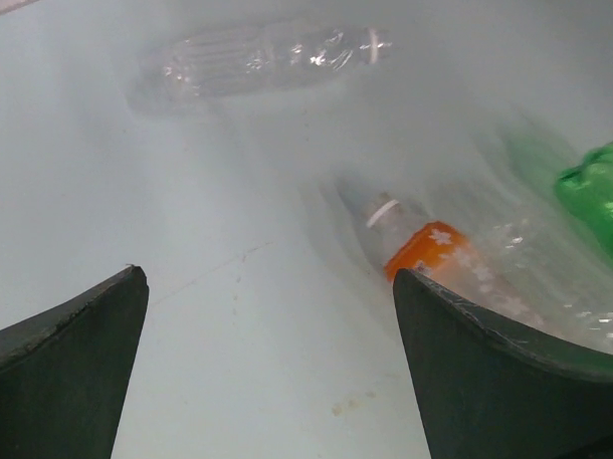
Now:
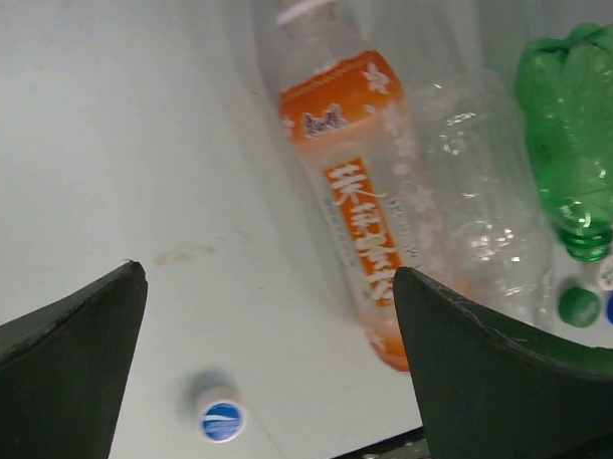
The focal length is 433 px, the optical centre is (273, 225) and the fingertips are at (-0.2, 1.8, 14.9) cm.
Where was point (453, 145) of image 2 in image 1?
[520, 261]
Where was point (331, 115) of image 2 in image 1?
[419, 268]
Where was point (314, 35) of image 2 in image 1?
[394, 226]
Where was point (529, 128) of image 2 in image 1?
[598, 232]
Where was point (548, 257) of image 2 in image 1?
out of view
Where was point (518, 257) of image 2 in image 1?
out of view
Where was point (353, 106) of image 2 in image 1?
[431, 258]
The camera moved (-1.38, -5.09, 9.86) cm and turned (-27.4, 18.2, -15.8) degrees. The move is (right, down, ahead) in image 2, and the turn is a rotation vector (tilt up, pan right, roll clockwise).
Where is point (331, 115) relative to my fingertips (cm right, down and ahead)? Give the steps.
In image 1: (419, 268)
Lens distortion: small
Corrected for the turn = (419, 268) rotated by (27.4, -18.2, 15.8) degrees = (291, 77)
Parallax in x = 291 - 331 = -40 px
Pixels from centre = 291 - 273 = 18 px
Depth = (focal length * move right - pixels from centre * move ahead) / parallax = (433 * (-1.38) - 18 * 9.86) / (-40) = (-597.54 - 177.48) / (-40) = -775.02 / (-40) = 19.4 cm
Right of the camera = (x - centre x) * depth / focal length = (331 - 273) * 19.4 / 433 = 2.6 cm
Down from the camera = (y - centre y) * depth / focal length = (115 - 225) * 19.4 / 433 = -4.9 cm
From the fingertips = (right, down, depth) - fingertips = (2.6, -4.9, 19.4) - (-0.2, 1.8, 14.9) = (2.8, -6.7, 4.5) cm
Would closing now pinch that exact spot? no
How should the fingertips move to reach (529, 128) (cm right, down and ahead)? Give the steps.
In image 1: (598, 232)
Lens distortion: small
Corrected for the turn = (598, 232) rotated by (27.4, -18.2, 15.8) degrees = (447, 94)
Parallax in x = 447 - 529 = -82 px
Pixels from centre = 447 - 273 = 174 px
Depth = (focal length * move right - pixels from centre * move ahead) / parallax = (433 * (-1.38) - 174 * 9.86) / (-82) = (-597.54 - 1715.64) / (-82) = -2313.18 / (-82) = 28.2 cm
Right of the camera ≈ 16.8 cm
Down from the camera ≈ -6.5 cm
From the fingertips = (right, down, depth) - fingertips = (16.8, -6.5, 28.2) - (-0.2, 1.8, 14.9) = (17.0, -8.3, 13.3) cm
Would closing now pinch that exact spot? no
